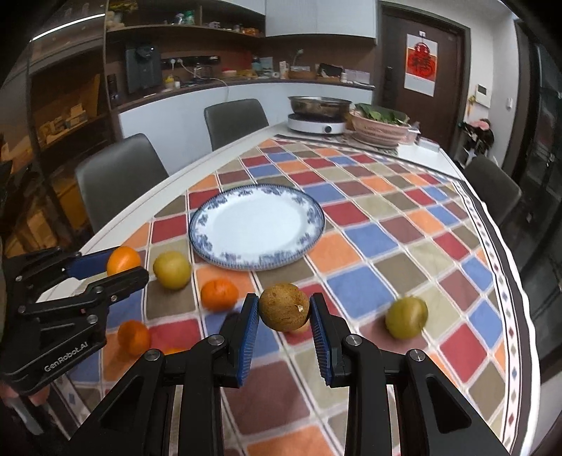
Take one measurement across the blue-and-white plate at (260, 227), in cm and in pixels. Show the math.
Real span ≈ 21.4 cm
Edges: (189, 227), (324, 227)
Apparent span = 324 − 189 = 135 px
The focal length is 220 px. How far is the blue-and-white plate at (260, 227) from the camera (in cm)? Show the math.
Distance from the camera = focal length × real span ÷ apparent span = 220 × 21.4 ÷ 135 = 34.9 cm
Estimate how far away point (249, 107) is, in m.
0.943
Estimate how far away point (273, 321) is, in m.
0.104
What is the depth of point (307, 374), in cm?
18.0
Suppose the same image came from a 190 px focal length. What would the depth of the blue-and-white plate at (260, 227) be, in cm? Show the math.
Distance from the camera = focal length × real span ÷ apparent span = 190 × 21.4 ÷ 135 = 30.1 cm
